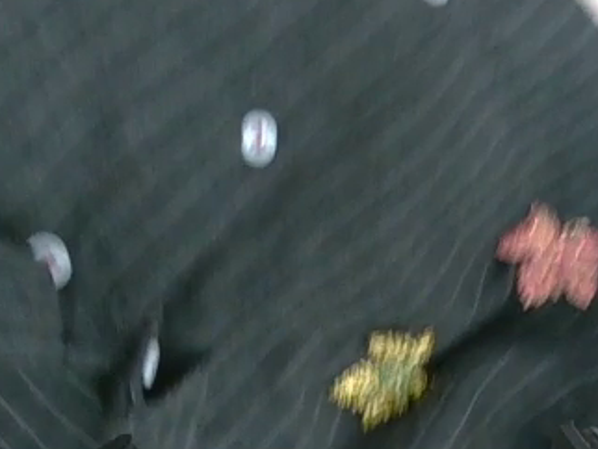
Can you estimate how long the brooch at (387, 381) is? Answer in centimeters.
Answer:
4.2 centimetres.
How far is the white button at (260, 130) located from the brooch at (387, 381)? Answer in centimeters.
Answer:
10.3 centimetres.
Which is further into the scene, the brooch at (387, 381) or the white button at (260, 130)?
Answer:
The brooch.
